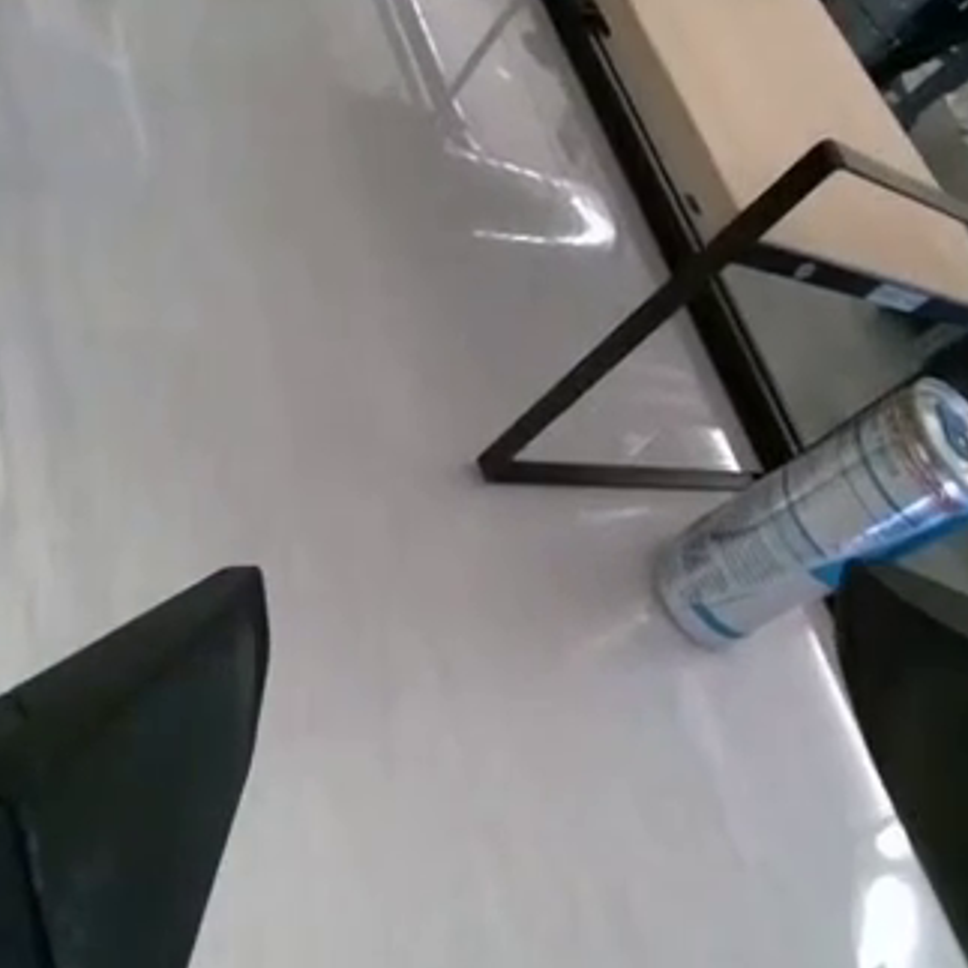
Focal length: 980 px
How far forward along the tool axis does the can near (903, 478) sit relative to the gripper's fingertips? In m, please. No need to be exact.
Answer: Approx. 0.21 m.
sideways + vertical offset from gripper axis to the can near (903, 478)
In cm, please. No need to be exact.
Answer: Move 14 cm right and 7 cm down.
